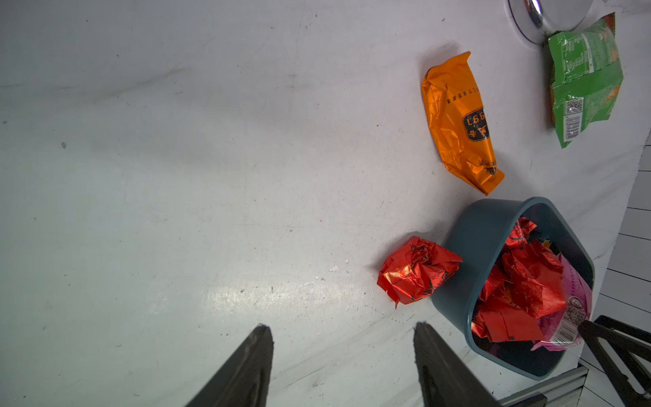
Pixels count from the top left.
What is the distance that the fingertips are from the orange sachet located at (451, 92)? Reply in plain English.
Answer: Distance from the fingertips to the orange sachet located at (451, 92): 21.5 centimetres.
What's the distance from the claw tips to the green snack packet? Reply in plain English.
Answer: Distance from the fingertips to the green snack packet: 37.6 centimetres.
Which way is the red sachet located at (421, 265) from the gripper, left or right? Answer in a sentence.
Answer: The red sachet located at (421, 265) is positioned to the gripper's right.
How deep is the pink sachet located at (559, 325) relative to the fingertips, in the gripper's pointing direction? Answer in a sentence.
Answer: In the pointing direction, the distance still to close between the jaws and the pink sachet located at (559, 325) is 10.5 centimetres.
Is the pink sachet located at (559, 325) located on the left relative to the gripper in this image? Return a boolean.
Answer: False
